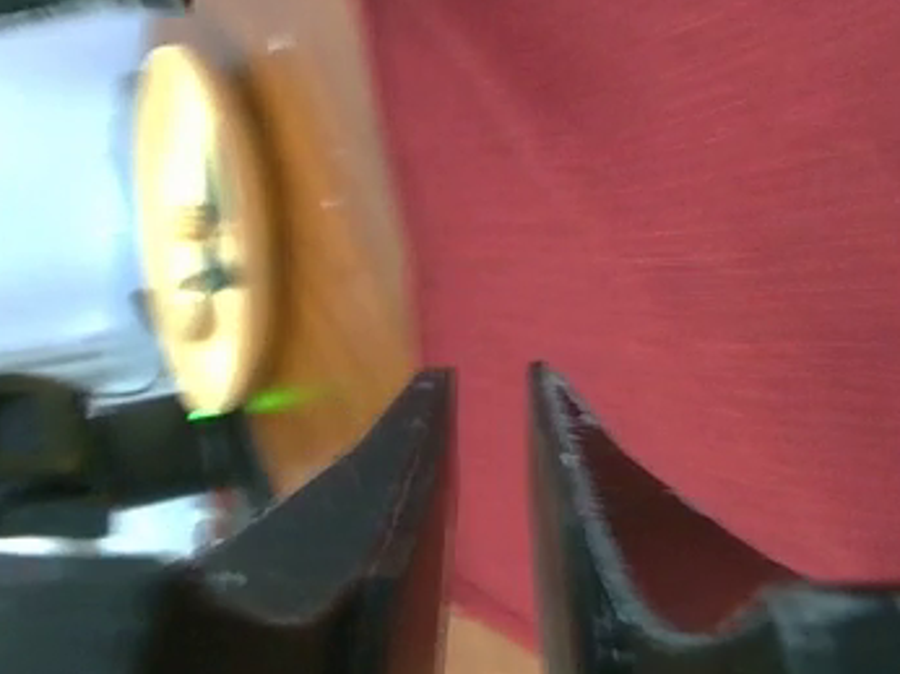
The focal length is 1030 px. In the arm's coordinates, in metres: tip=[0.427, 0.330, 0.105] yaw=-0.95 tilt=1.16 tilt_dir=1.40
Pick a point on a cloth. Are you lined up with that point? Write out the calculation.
Cloth: at (755, 24)
Going straight down, the gripper lands at: (884, 317)
Offset right in the picture ≈ -0.034 m
Offset up in the picture ≈ 0.057 m
Picture right, in the arm's axes = (cos(yaw), sin(yaw)) = (cos(-0.95), sin(-0.95)) = (0.582, -0.813)
Picture up, in the arm's axes = (-sin(yaw), cos(yaw)) = (0.813, 0.582)
Move = offset right × picture right + offset up × picture up = -0.034 × (0.582, -0.813) + 0.057 × (0.813, 0.582) = (0.027, 0.061) m
Goal = tip + move = (0.427, 0.330) + (0.027, 0.061) = (0.454, 0.391) m
Distance to move = √(0.027² + 0.061²) = 0.067 m
Lined up (within 0.02 m)? 0.067 ≥ 0.02, so no
